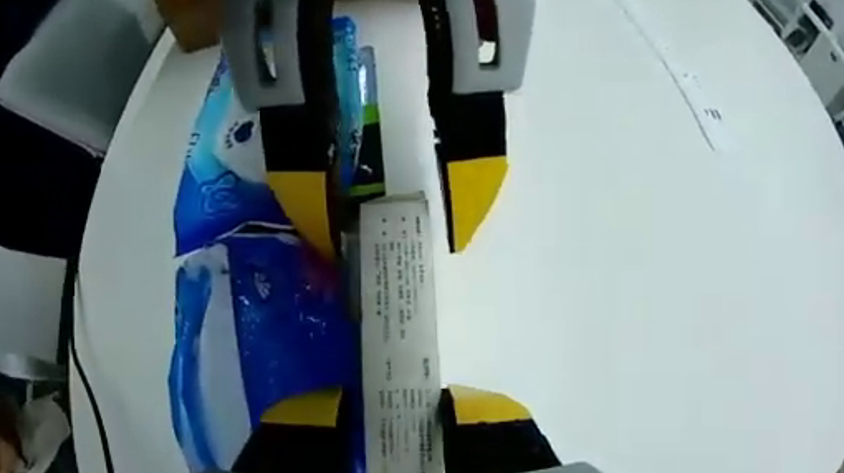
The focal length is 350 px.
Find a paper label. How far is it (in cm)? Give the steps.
Location: (398, 288)
Opposite edges: (361, 349), (435, 346)
Size in the image = sqrt((435 - 361)**2 + (349 - 346)**2) = 74 px
True size ~ 2.5 cm
Distance = focal length * true size / size in the image = 350 * 2.5 / 74 = 11.8 cm
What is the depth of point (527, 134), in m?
0.216
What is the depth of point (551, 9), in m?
0.271
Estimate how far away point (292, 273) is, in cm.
14.8
